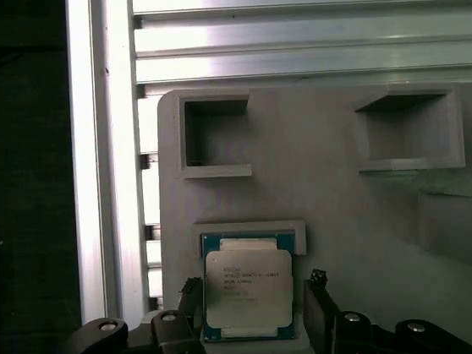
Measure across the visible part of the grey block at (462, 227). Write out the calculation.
Actual size: about 3.0 cm
Edge pixels: (460, 261), (464, 197)
Size in pixels = sqrt((464 - 460)^2 + (261 - 197)^2) = 64 px
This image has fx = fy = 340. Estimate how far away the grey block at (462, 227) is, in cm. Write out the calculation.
Distance from the camera = focal length * actual size / size in pixels = 340 * 3.0 / 64 = 15.9 cm
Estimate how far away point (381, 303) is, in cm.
18.2
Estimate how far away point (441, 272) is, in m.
0.183
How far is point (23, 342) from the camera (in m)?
1.001
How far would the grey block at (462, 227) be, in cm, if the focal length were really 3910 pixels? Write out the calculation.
Distance from the camera = focal length * actual size / size in pixels = 3910 * 3.0 / 64 = 183.3 cm
